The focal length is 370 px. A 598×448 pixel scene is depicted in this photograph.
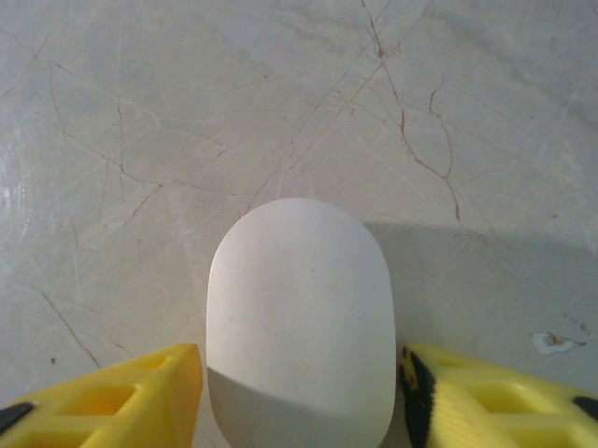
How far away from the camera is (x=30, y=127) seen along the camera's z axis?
0.121 meters

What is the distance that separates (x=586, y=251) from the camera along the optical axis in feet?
0.298

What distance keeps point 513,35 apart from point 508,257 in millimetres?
60

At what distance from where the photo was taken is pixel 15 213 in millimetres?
118

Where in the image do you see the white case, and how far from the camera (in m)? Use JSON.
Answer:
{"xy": [299, 299], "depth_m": 0.074}

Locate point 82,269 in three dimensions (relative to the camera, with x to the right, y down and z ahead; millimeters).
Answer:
(-65, 14, 112)

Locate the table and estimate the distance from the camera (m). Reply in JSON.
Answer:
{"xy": [140, 112], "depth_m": 0.115}

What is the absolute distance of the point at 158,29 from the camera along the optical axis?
0.117 m

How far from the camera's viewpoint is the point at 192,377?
8.3cm

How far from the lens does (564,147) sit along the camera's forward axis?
94mm

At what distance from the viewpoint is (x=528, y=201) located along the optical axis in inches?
3.71

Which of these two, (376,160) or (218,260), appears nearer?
(218,260)

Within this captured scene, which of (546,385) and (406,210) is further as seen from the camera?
(406,210)

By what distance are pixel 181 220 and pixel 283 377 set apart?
5.7cm

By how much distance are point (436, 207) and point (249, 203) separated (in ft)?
0.169

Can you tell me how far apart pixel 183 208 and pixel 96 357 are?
51mm

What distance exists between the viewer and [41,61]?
0.123m

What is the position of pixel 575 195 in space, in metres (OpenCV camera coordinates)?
(0.071, -0.008, 0.092)
